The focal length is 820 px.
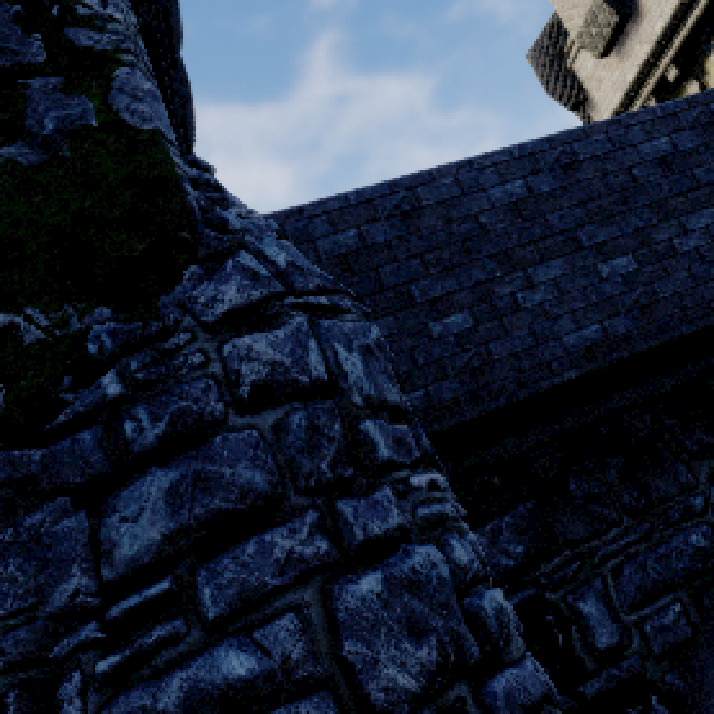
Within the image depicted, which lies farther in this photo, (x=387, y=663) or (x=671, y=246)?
(x=671, y=246)

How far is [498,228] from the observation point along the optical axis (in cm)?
820

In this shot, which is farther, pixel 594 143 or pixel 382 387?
pixel 594 143

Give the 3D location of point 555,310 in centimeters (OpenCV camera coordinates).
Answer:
(195, -48, 796)

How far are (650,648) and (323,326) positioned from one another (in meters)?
4.65

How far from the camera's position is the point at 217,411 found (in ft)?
14.5

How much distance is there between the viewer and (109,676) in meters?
4.00

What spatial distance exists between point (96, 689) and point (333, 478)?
1350mm

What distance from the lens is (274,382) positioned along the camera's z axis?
4566 millimetres

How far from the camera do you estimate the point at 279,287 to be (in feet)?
16.1

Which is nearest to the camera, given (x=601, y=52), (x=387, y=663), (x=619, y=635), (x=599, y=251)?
(x=387, y=663)

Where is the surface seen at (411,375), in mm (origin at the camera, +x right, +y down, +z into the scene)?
(514, 114, 7630)

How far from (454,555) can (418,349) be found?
3360 millimetres

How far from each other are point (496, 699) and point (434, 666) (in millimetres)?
376

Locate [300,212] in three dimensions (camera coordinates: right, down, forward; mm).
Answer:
(-543, -1458, 8074)

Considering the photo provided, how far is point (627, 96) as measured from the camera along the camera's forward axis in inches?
623

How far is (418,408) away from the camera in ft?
24.7

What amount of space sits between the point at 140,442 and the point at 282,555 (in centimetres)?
90

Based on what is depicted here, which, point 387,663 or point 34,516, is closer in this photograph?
point 387,663

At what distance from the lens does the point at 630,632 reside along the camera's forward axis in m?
7.55

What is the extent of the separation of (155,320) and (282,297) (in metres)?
0.72

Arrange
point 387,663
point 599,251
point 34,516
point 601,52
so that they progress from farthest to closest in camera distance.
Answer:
point 601,52
point 599,251
point 34,516
point 387,663

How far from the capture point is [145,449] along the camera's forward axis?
434 cm
